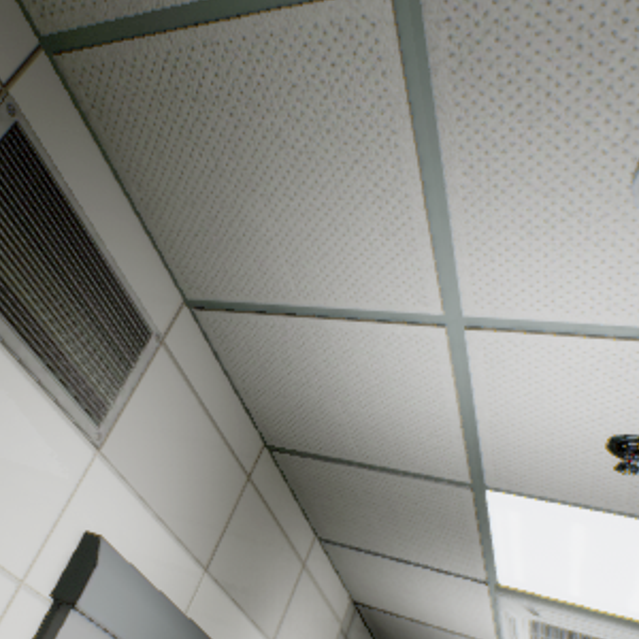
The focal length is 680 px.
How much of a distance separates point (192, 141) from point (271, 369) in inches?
40.7

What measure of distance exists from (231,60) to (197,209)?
0.53 m

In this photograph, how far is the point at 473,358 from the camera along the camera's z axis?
2290 mm

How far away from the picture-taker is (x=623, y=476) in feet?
8.18

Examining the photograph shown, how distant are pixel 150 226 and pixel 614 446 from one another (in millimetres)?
1682

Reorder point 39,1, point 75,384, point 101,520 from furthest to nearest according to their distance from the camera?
point 101,520 → point 75,384 → point 39,1

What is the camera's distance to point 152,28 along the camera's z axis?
5.82 feet

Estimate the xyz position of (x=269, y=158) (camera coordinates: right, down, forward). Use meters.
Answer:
(-0.15, -0.42, 1.95)

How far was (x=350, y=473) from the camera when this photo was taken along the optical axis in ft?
10.4

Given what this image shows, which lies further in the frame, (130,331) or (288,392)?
(288,392)

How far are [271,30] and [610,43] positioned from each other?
68 cm

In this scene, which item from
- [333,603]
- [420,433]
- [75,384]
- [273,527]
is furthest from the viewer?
[333,603]

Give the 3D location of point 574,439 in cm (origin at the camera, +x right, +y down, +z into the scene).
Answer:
(83, 42, 243)

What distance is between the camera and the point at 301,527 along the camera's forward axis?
379 cm

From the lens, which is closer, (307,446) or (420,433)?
(420,433)

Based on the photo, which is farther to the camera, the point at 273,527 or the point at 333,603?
the point at 333,603

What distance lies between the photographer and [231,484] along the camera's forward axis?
9.94ft

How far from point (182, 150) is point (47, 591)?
1.43m

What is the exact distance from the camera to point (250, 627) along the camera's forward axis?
332 centimetres

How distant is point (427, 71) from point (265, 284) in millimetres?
904

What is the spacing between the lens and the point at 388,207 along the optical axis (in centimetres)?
194

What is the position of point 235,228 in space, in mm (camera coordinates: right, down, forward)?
(-276, -269, 2194)

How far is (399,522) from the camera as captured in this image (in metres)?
3.40
